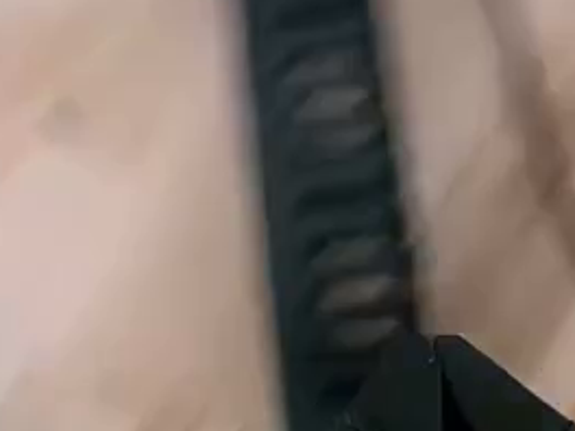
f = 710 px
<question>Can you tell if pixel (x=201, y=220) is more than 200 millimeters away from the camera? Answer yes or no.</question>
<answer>Yes.</answer>
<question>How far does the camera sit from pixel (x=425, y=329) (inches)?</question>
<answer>10.2 inches.</answer>
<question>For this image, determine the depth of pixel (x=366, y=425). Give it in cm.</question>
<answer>7.1 centimeters.</answer>
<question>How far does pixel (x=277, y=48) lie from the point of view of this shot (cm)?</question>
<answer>27.4 centimeters.</answer>
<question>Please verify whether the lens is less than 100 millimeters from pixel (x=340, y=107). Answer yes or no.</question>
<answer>No.</answer>
